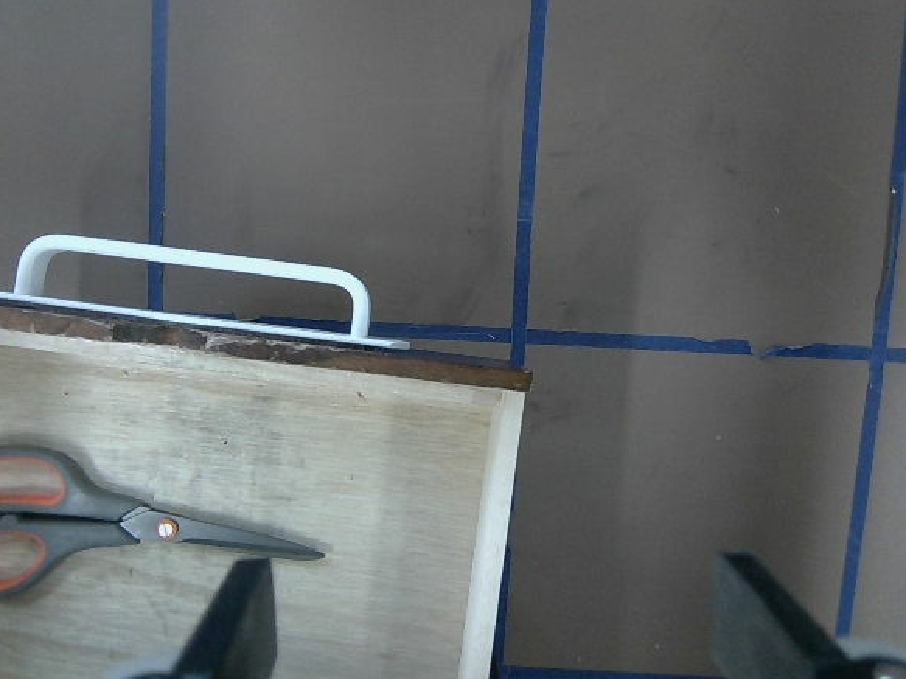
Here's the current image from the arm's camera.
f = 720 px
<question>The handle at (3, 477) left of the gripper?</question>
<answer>Yes</answer>
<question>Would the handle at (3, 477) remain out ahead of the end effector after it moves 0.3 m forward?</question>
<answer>No</answer>
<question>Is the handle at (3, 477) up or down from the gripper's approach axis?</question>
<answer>Down</answer>
